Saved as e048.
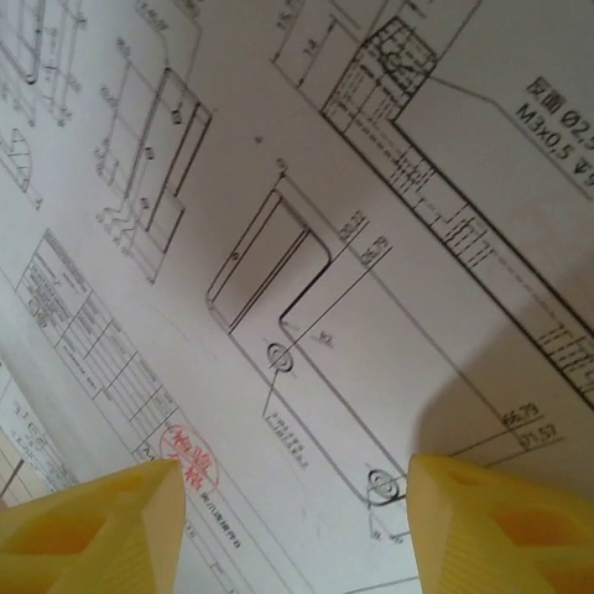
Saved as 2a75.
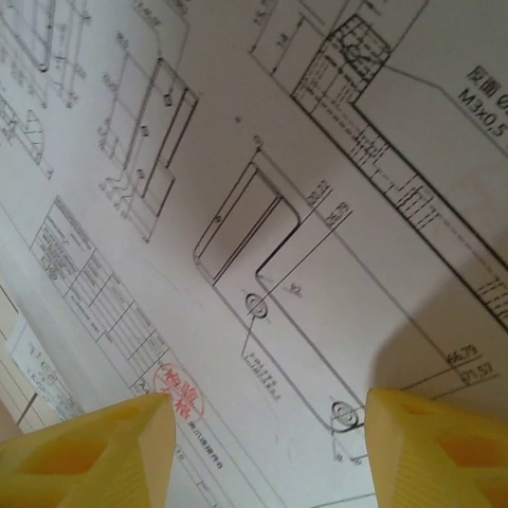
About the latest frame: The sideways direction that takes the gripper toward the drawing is left.
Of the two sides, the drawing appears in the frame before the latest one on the left.
